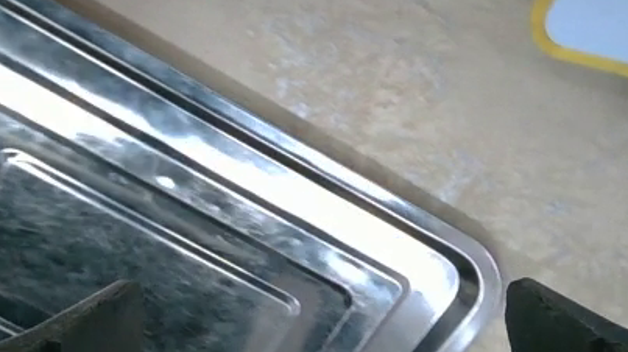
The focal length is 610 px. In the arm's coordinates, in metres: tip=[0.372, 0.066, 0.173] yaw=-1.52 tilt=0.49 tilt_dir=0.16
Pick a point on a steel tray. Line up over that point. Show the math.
Steel tray: at (17, 162)
Going straight down, the gripper lands at: (345, 127)
Gap right in the picture ≈ -0.169 m
Gap up in the picture ≈ -0.020 m
Picture right, in the arm's axes = (cos(yaw), sin(yaw)) = (cos(-1.52), sin(-1.52)) = (0.051, -0.999)
Picture up, in the arm's axes = (-sin(yaw), cos(yaw)) = (0.999, 0.051)
Move = gap right × picture right + gap up × picture up = -0.169 × (0.051, -0.999) + (-0.020) × (0.999, 0.051) = (-0.029, 0.168) m
New position = tip + move = (0.372, 0.066) + (-0.029, 0.168) = (0.343, 0.234) m
Length of the move = √((-0.029)² + 0.168²) = 0.170 m
Lined up to begin with (within 0.02 m)? 0.170 ≥ 0.02, so no
